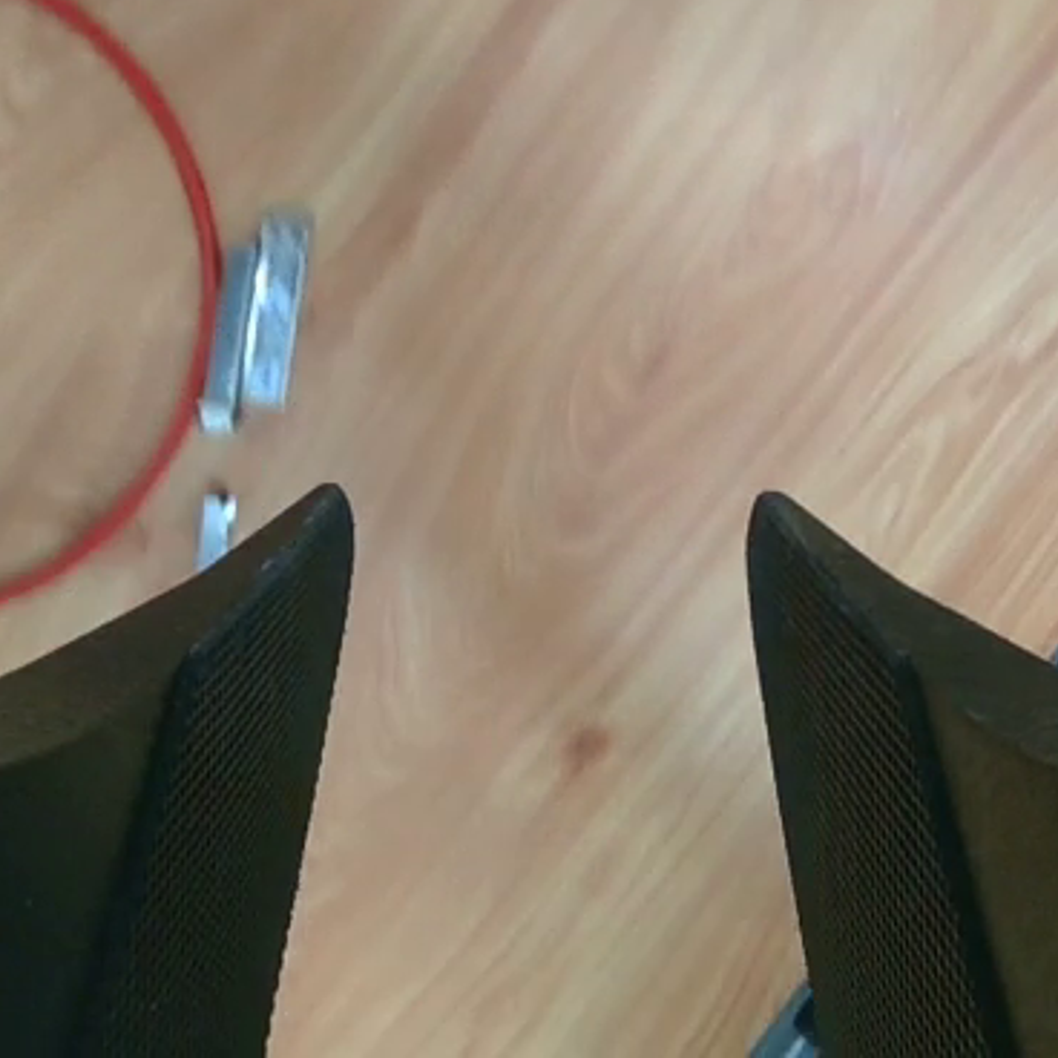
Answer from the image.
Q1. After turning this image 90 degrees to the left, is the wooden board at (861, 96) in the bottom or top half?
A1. top

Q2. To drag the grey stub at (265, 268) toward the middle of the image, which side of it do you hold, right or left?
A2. right

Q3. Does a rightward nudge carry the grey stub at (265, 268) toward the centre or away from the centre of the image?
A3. toward the centre

